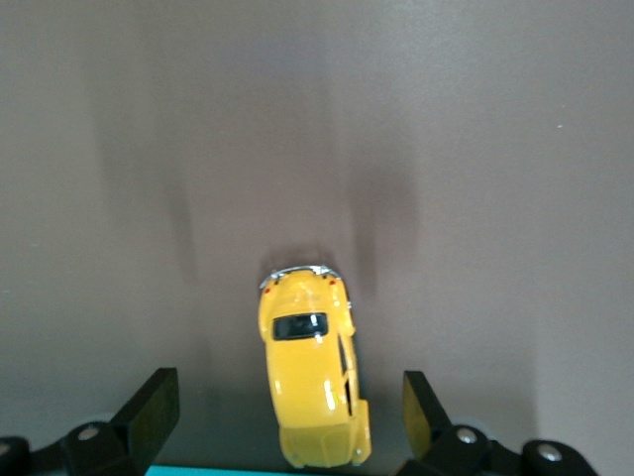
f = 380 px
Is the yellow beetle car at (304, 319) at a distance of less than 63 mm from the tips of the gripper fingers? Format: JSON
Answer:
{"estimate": true}
